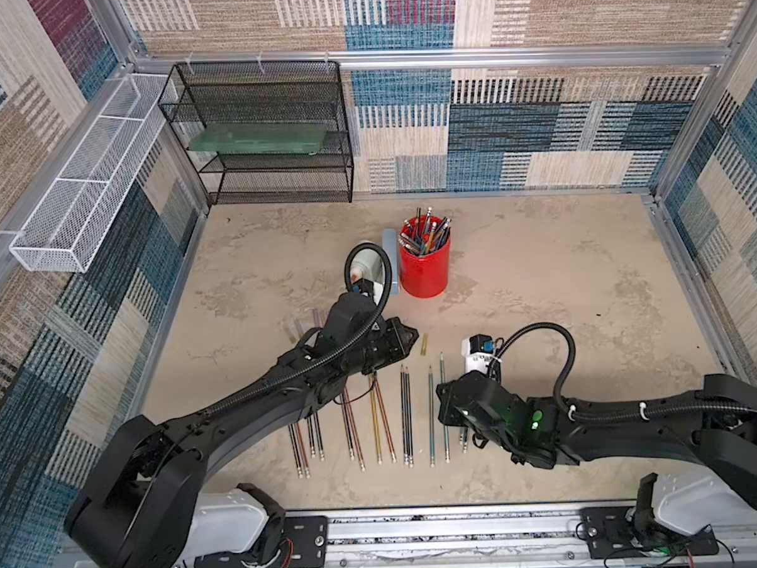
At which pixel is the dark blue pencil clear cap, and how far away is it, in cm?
(401, 367), 94.2 cm
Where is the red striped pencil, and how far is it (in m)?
(303, 458), 0.831 m
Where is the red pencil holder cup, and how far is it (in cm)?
(424, 239), 96.4 cm
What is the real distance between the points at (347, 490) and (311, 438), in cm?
10.9
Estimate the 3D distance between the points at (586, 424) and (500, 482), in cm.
30.5
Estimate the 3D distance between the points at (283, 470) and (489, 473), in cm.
35.5
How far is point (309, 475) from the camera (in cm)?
81.3
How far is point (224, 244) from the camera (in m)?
1.142
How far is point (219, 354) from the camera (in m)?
0.957
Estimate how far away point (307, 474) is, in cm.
81.4
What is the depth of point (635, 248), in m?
1.125
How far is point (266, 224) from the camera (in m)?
1.183
